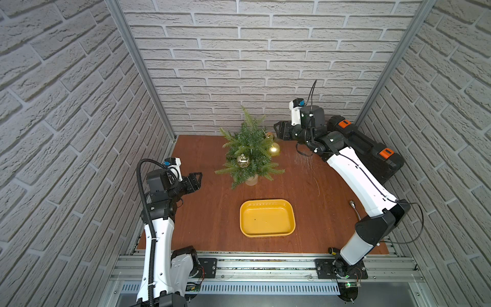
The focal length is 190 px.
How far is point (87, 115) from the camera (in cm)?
60.8
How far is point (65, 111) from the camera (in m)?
0.533
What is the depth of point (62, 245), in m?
0.540
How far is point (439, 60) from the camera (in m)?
0.667
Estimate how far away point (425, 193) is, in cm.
72.1
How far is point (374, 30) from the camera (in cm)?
79.2
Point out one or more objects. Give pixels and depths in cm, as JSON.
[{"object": "wooden tree base", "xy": [252, 181], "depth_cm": 97.8}, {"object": "aluminium mounting rail", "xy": [377, 268], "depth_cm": 77.3}, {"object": "black plastic tool case", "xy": [388, 162], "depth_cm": 77.0}]
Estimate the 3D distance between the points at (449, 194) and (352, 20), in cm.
74.6
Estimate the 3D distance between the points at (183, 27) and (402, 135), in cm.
106.2
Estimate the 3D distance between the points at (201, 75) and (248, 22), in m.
0.340
